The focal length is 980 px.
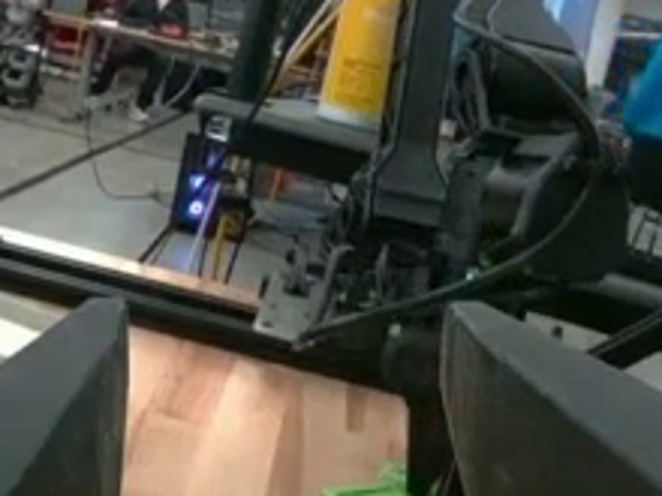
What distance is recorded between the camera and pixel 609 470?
0.075m

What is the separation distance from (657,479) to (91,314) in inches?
2.20

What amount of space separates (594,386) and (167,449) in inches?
21.00

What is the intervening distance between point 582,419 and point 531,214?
0.468m

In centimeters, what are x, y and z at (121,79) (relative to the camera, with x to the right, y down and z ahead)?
(-106.0, -84.9, 477.3)

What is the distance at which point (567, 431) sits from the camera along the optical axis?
0.267 ft

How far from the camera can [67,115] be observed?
4.810 m

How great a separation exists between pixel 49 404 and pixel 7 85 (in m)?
4.894

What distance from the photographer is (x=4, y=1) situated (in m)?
4.512

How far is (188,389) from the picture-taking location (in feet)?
2.236

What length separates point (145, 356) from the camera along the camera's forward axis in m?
0.714

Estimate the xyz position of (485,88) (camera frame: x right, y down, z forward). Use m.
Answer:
(0.088, -0.094, 0.579)

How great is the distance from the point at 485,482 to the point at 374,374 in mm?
682

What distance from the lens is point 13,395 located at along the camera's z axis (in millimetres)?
78

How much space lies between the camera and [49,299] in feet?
2.569

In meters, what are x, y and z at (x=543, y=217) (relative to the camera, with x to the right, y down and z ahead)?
(0.110, -0.017, 0.538)

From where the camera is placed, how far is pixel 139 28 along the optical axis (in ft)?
15.051

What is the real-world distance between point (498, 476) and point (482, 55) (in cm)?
50.8
